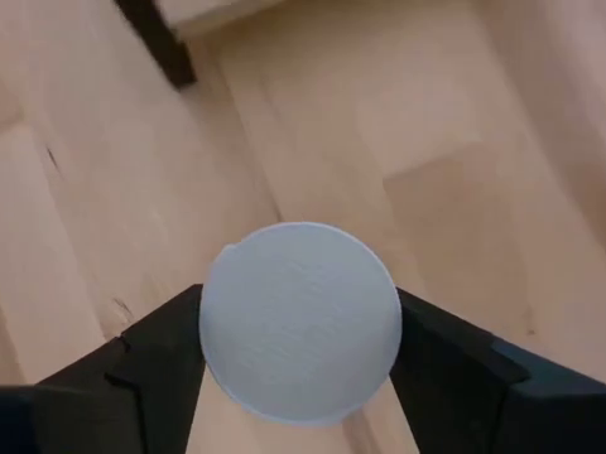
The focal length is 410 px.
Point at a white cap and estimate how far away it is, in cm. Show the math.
Position in the image: (302, 309)
Edges: (300, 223), (300, 424)
Span in the image = 424 - 223 = 201 px
True span ≈ 4.4 cm
Distance = focal length × true span / span in the image = 410 × 4.4 / 201 = 9.0 cm
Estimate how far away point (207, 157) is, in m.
0.18
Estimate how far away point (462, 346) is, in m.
0.07
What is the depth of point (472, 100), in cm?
17.8
